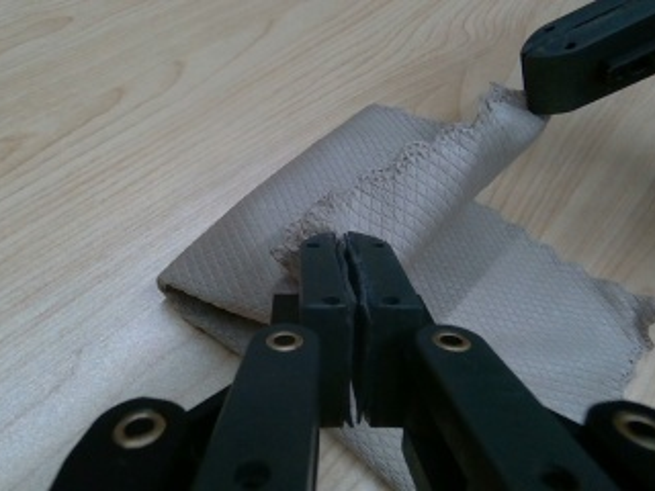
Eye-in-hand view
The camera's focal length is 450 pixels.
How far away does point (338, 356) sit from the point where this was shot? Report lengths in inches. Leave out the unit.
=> 3.1
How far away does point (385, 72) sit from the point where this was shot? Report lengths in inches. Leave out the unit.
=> 9.6
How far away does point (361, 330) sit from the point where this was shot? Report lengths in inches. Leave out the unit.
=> 3.2
